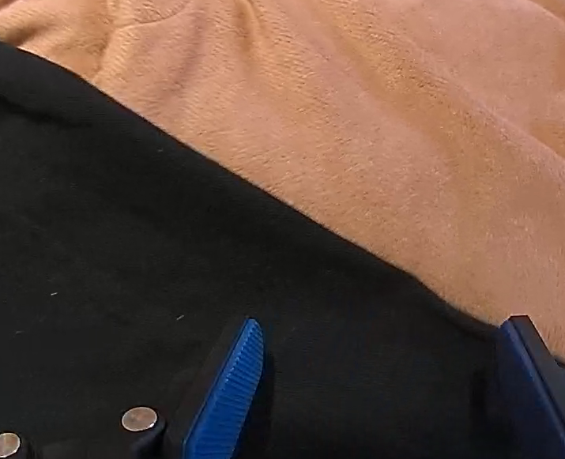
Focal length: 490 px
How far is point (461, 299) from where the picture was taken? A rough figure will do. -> Roughly 15 centimetres.
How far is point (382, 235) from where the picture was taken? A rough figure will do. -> 15 centimetres from the camera.
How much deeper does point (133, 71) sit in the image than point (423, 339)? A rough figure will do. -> That's about 2 centimetres.
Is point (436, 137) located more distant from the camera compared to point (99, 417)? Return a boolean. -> True
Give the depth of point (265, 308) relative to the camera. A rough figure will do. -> 14 centimetres, roughly.
